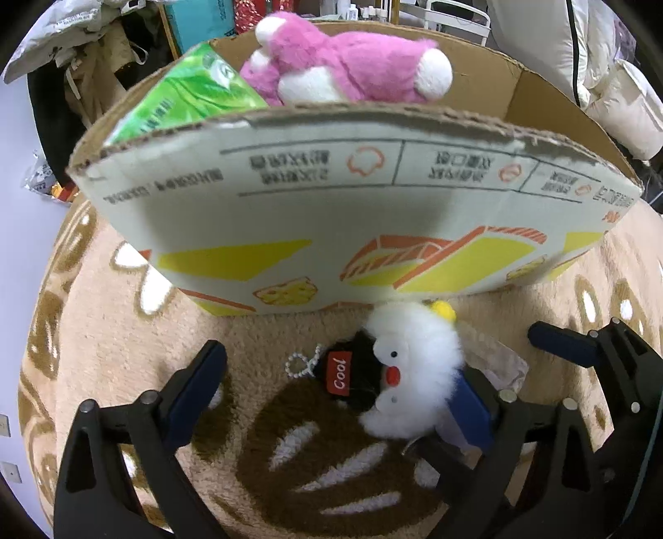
1. What's the range from the camera to the small white fluffy plush at column 414, row 373? (Unit: cm) Return JSON.
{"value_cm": 8.6}
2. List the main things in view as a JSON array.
["cardboard box", "pink and white plush", "green pack", "white fluffy plush", "patterned beige blanket", "black gripper jaws"]
3. The small white fluffy plush at column 414, row 373 to the pink plush at column 352, row 70, how far? (Unit: cm) Return JSON.
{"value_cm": 11.5}
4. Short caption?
Gripper reaching for a fluffy plush
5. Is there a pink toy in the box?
Yes, a pink and white plush is in the box.
6. Estimate how far the surface at column 286, row 452 lies from the surface at column 359, row 215 in the physical scene. (Unit: cm) Return JSON.
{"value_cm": 11.8}
7. how far away is the green tissue pack at column 186, row 99 from the camera in this shot
(Unit: cm) Return JSON.
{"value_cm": 4.7}
